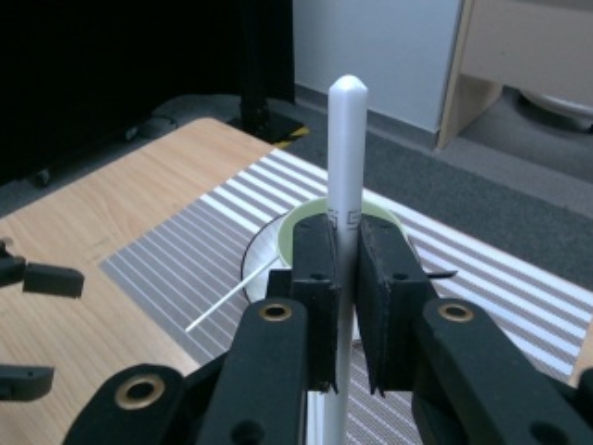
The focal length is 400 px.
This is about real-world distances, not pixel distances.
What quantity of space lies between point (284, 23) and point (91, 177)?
114.1 centimetres

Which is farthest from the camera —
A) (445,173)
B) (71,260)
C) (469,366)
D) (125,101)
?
(125,101)

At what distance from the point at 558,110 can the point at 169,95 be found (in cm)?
165.0

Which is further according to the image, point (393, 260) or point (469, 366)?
point (393, 260)

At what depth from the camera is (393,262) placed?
81mm

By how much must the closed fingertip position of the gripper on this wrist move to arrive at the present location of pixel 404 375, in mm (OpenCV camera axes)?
(9, 24, -32)

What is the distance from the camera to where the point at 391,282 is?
0.242 feet

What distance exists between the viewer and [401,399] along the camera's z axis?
0.334 metres

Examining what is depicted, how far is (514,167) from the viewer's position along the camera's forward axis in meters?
1.494

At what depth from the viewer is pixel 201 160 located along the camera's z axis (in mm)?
612

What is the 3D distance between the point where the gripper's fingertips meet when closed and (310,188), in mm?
438

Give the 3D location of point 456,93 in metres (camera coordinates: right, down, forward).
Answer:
(0.597, -0.479, 1.472)

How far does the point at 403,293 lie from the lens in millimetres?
74

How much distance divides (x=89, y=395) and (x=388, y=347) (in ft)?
1.196

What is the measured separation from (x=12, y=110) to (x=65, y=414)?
1349 millimetres

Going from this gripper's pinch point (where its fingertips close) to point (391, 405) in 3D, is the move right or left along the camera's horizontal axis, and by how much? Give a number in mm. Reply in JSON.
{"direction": "right", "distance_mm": 67}

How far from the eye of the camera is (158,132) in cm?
182.2

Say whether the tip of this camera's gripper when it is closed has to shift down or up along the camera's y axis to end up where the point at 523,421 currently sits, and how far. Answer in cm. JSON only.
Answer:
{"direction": "down", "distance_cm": 1.7}

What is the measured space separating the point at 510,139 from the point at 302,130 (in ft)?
2.854

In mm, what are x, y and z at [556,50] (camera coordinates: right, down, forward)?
(775, -510, 1164)

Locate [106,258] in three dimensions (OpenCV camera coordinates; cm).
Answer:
(-22.1, 4.2, 47.5)

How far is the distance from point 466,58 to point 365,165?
50.9 cm

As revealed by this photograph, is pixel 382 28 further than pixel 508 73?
Yes

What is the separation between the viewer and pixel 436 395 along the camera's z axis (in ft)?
0.220

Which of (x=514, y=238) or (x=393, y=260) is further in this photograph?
(x=514, y=238)

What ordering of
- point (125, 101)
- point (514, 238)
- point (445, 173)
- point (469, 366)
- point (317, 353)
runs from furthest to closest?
point (125, 101) > point (445, 173) > point (514, 238) > point (317, 353) > point (469, 366)

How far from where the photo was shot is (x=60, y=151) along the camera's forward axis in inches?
60.19
